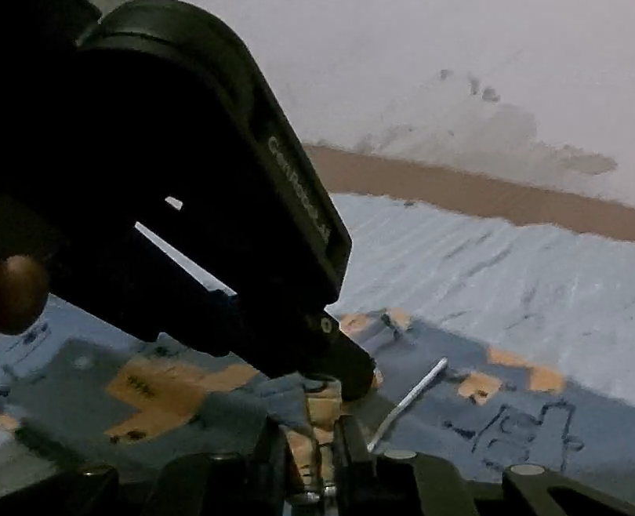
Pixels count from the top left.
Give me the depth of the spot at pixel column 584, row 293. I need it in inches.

About 17.3 inches.

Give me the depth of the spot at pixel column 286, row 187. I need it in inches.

About 5.8 inches.

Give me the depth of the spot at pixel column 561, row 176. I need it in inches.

About 53.9 inches.

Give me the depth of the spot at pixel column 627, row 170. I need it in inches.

About 50.5 inches.

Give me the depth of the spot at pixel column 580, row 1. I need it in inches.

About 48.9 inches.

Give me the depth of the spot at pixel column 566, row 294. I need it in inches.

About 17.1 inches.

